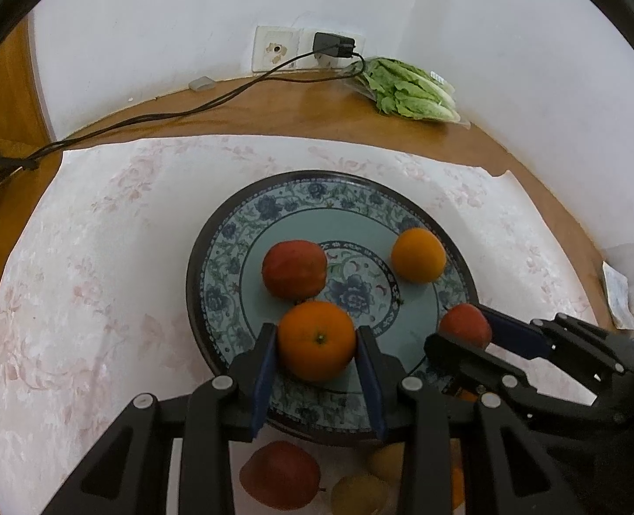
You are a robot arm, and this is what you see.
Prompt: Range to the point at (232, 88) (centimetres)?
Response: Maybe 32.7 cm.

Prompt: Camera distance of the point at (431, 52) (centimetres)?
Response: It's roughly 46.7 cm from the lens.

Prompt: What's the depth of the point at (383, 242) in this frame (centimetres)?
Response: 18.4 cm or so.

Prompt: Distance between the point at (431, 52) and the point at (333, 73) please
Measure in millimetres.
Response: Close to 277 mm.

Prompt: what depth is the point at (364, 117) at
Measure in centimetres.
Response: Approximately 33.6 cm.

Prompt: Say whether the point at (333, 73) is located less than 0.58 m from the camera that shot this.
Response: Yes

